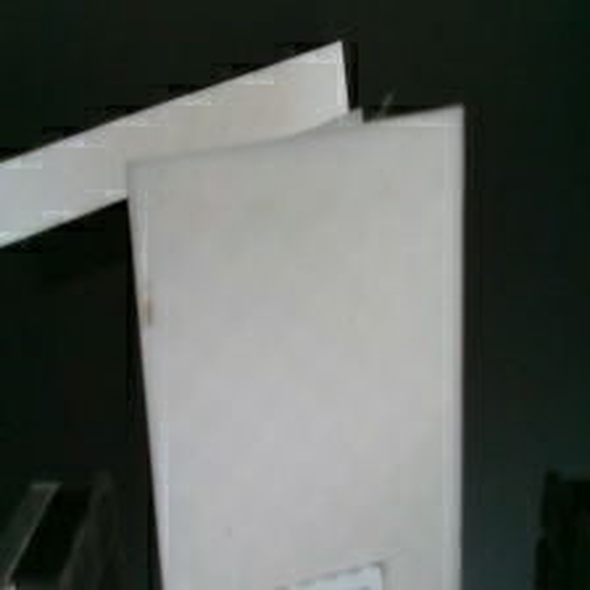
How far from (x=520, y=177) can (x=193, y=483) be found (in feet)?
0.817

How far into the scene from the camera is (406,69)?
0.799ft

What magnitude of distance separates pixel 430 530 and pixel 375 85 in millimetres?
185

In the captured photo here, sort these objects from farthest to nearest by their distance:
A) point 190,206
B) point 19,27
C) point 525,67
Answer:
point 525,67 > point 19,27 > point 190,206

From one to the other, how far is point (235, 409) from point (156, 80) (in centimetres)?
17.9

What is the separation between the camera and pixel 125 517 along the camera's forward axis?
243 mm

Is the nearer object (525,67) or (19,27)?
(19,27)

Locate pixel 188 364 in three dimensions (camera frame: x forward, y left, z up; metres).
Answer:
(0.074, 0.020, -0.007)

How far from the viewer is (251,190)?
72mm

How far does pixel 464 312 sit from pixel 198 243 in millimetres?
226

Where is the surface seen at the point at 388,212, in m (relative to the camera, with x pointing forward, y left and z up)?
(0.075, -0.016, 0.008)

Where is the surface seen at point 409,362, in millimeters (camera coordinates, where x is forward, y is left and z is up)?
(78, -21, -8)

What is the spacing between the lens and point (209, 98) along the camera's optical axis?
20.0 centimetres

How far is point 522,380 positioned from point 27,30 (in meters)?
0.311

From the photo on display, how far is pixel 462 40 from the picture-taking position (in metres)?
0.247

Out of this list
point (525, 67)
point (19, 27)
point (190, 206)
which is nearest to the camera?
point (190, 206)

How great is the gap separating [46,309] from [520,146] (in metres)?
0.281

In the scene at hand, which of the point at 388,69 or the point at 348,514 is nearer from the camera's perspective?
the point at 348,514

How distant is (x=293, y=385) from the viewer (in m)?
0.077

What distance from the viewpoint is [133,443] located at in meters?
0.240

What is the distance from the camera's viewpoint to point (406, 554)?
0.271 feet

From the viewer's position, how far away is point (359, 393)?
78 mm

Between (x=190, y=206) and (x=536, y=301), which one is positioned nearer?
(x=190, y=206)
